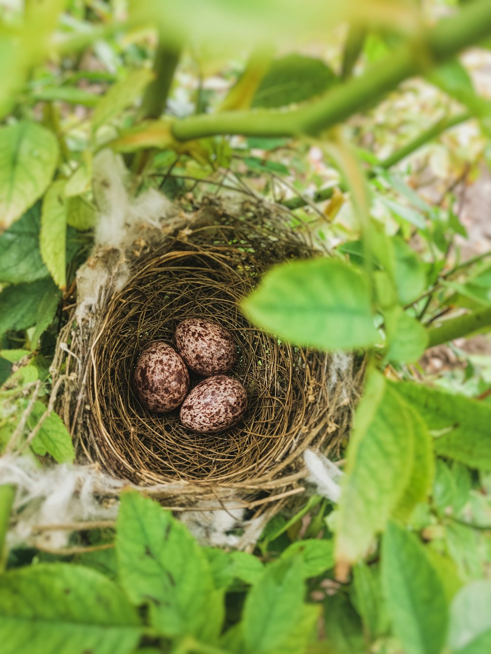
For my lab report, what is the width of the brown speckled egg located at (160, 377), in centimeters? Reply in plain English.
About 1.8 cm.
I want to know how far the brown speckled egg located at (160, 377) is from the camera. Give it in centimeters. Reply in plain English.
Looks like 17.4 cm.
